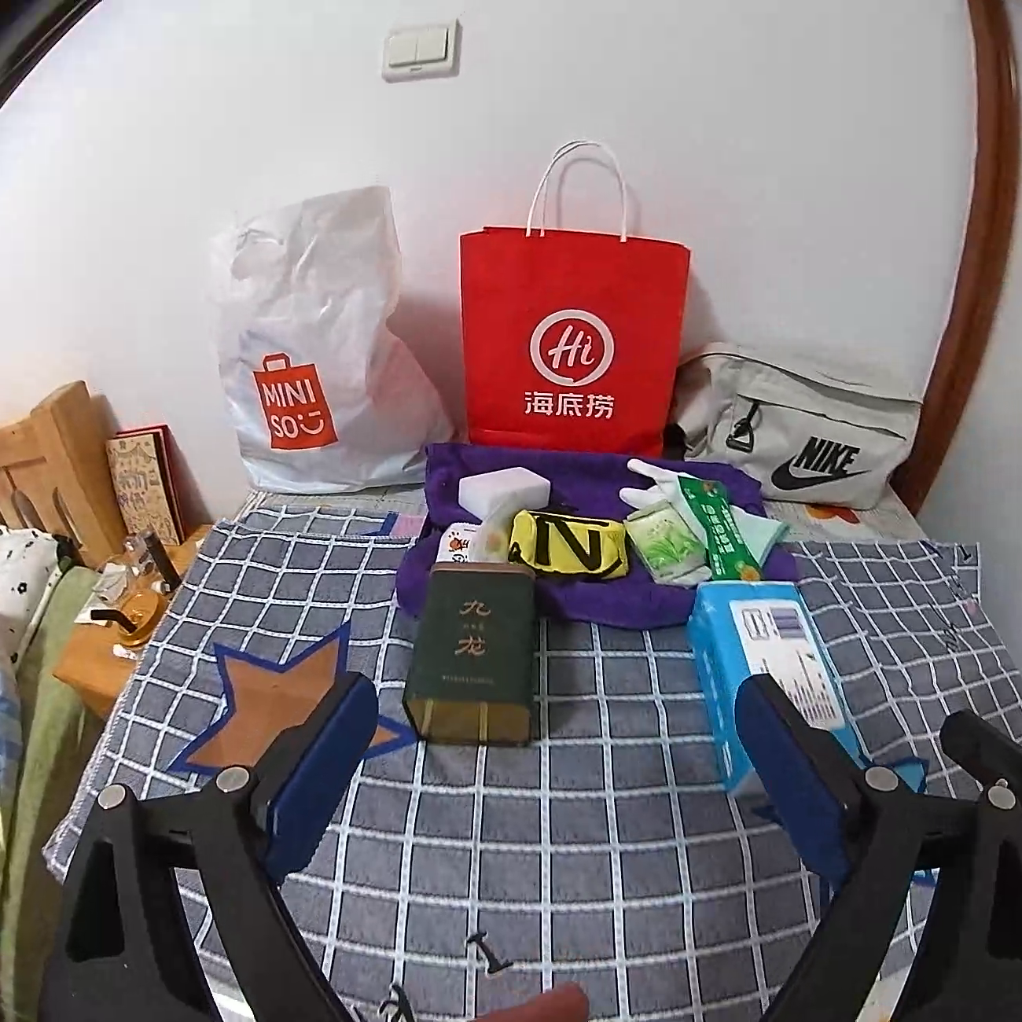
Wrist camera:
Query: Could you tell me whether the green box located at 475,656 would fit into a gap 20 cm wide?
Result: Yes.
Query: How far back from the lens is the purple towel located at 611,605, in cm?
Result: 38.1 cm.
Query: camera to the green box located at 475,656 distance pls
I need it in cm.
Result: 29.5 cm.
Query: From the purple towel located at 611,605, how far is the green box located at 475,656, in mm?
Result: 130 mm.
